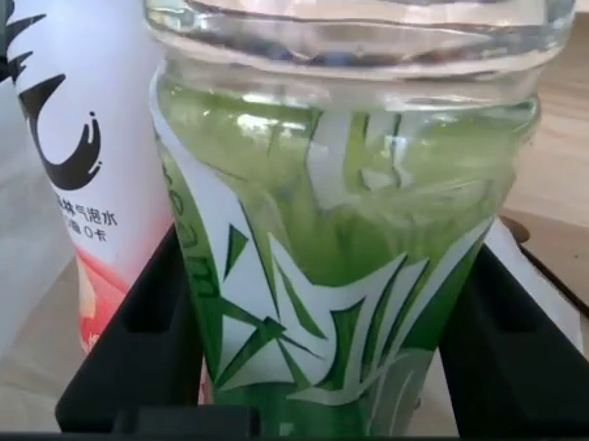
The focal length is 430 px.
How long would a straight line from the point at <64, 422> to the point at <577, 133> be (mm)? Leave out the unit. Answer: 374
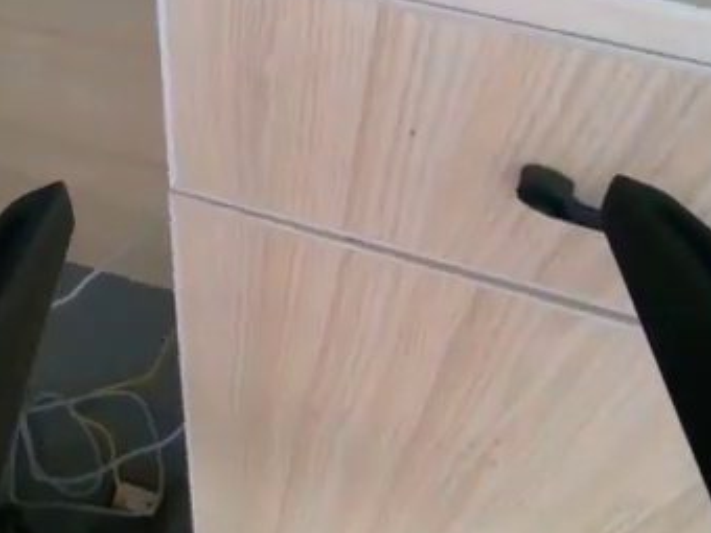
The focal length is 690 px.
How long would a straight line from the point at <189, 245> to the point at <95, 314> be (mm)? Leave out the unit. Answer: 872
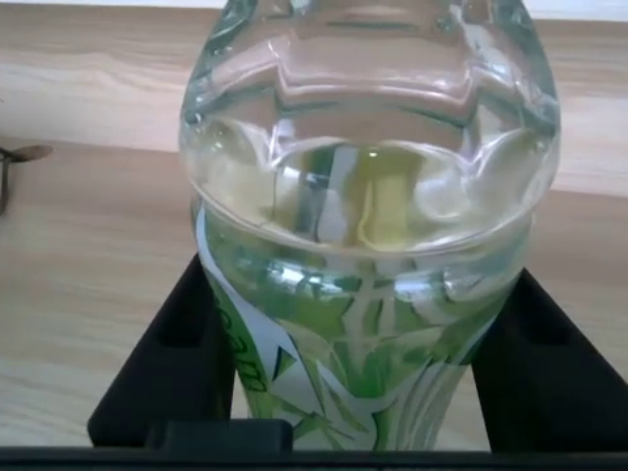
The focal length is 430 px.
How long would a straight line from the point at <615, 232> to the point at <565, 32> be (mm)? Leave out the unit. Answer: 156
